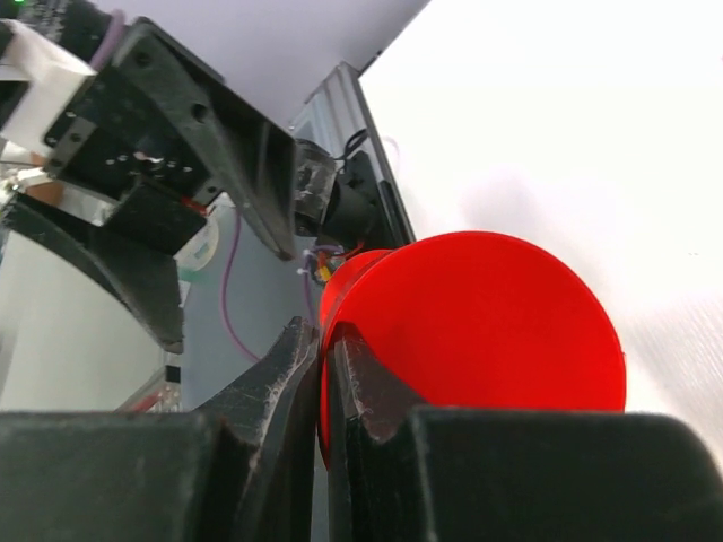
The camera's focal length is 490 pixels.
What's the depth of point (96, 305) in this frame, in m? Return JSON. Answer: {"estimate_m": 2.315}
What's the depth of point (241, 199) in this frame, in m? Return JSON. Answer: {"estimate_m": 0.229}
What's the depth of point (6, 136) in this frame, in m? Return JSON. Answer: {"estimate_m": 0.235}
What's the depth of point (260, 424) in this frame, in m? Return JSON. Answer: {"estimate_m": 0.070}
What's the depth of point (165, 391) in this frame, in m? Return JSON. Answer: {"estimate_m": 0.825}
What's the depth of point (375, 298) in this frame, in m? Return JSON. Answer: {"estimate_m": 0.129}
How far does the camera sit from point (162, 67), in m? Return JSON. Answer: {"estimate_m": 0.214}
